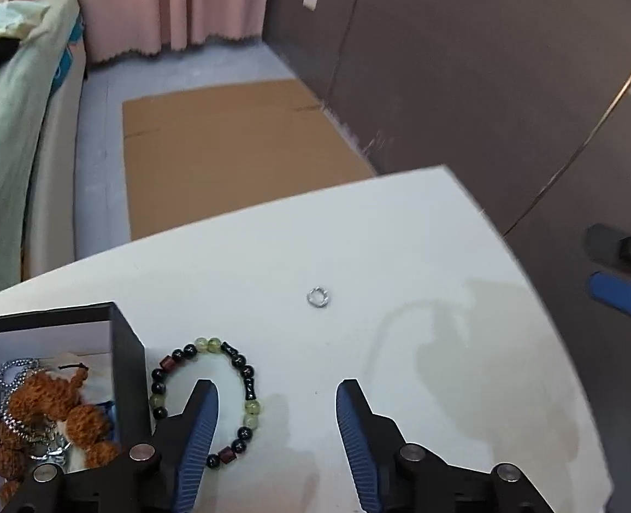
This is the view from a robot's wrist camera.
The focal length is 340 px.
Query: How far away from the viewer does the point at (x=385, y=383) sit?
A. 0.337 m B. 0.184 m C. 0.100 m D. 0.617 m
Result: B. 0.184 m
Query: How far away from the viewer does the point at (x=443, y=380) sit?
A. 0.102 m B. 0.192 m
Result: B. 0.192 m
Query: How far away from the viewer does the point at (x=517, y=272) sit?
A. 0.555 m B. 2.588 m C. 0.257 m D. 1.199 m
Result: C. 0.257 m
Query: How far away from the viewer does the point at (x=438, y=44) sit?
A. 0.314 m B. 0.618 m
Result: B. 0.618 m
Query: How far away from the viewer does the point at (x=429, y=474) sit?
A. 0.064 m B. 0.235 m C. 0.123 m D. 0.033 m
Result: A. 0.064 m
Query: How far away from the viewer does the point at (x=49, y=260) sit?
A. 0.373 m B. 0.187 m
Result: A. 0.373 m
